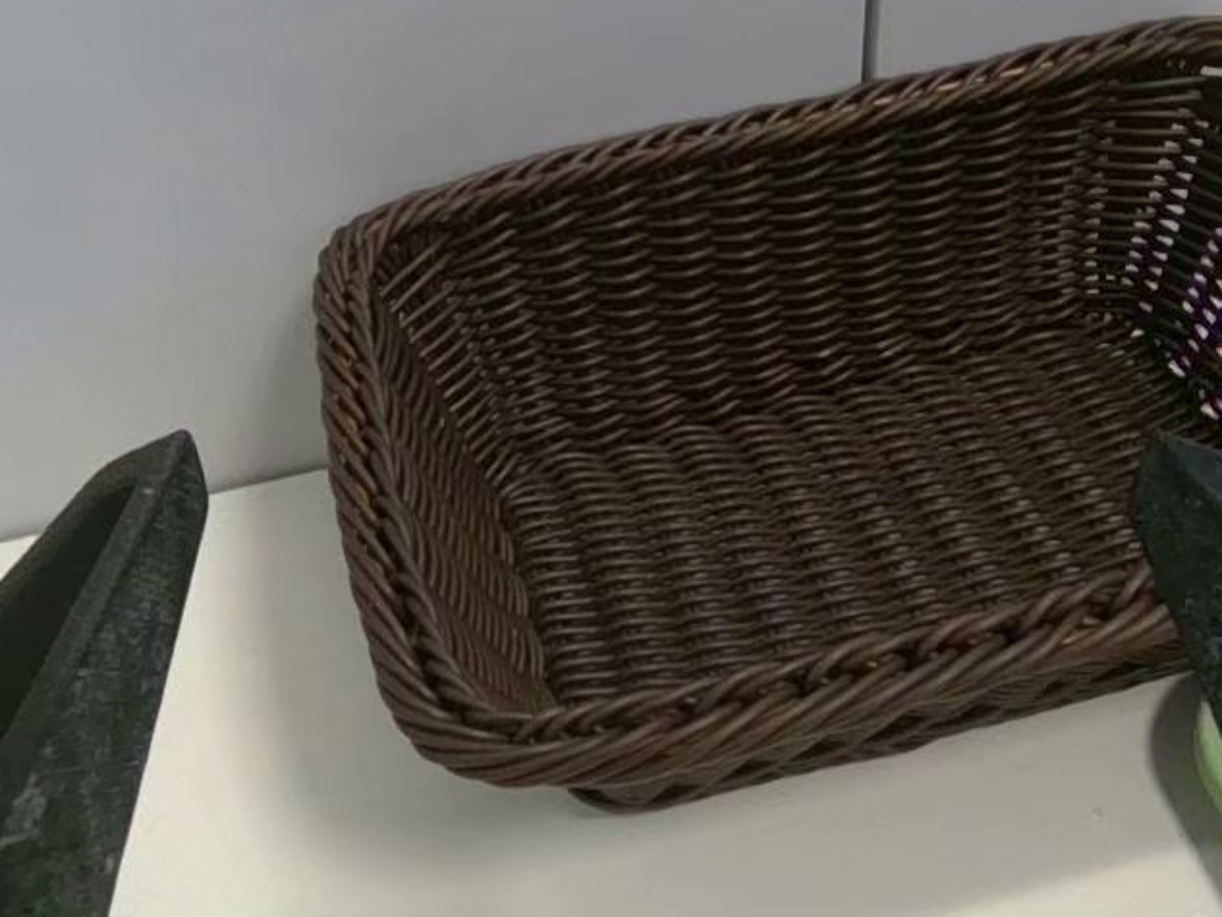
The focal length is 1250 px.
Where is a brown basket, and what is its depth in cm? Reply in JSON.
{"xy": [935, 417], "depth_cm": 41.4}
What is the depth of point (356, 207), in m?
0.378
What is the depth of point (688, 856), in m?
0.337
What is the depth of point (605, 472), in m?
0.417
